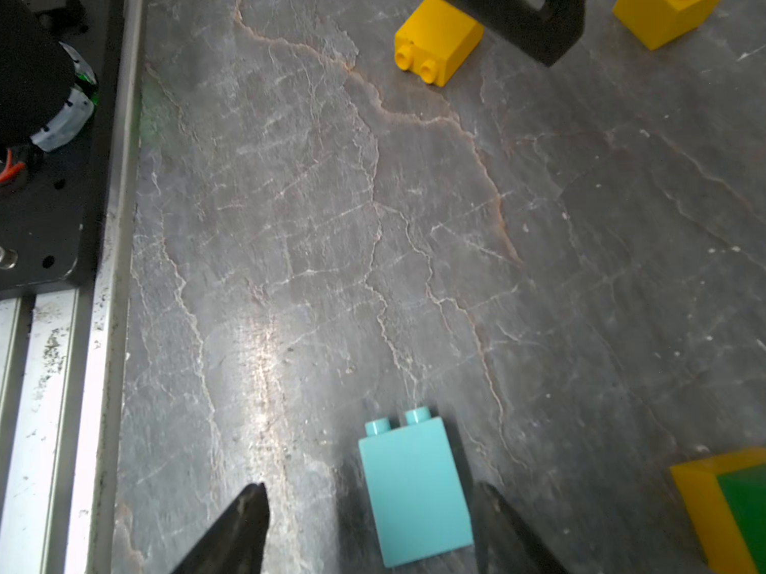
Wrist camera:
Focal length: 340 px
Give the straight-line distance between the light blue lego brick at column 420, row 509 and the tool tip. (in millimetres) Answer in JSON. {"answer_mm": 30}
how about the yellow brick at column 440, row 34, up or down from the gripper's centerline in the gripper cam? Answer in JSON. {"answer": "up"}
Estimate how far the yellow brick at column 440, row 34 sits to the left or right of the gripper tips. (in millimetres) Answer in JSON. Count right as positive. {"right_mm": 32}
